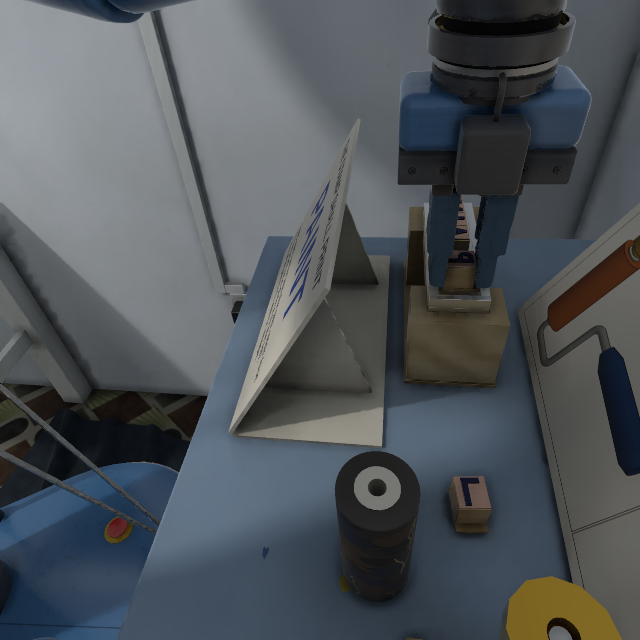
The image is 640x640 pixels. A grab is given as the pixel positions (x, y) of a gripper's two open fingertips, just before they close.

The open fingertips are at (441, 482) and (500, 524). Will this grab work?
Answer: Yes

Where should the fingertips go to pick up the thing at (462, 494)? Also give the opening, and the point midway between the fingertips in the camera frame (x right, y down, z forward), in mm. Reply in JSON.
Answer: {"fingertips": [[436, 495], [499, 519]], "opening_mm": 40, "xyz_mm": [96, 122, 308]}

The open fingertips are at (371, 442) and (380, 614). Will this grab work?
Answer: Yes

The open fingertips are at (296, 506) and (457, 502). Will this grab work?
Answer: Yes

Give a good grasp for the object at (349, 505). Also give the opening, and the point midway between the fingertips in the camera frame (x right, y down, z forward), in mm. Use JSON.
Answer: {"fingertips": [[317, 512], [438, 521]], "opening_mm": 62, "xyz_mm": [29, 102, 243]}

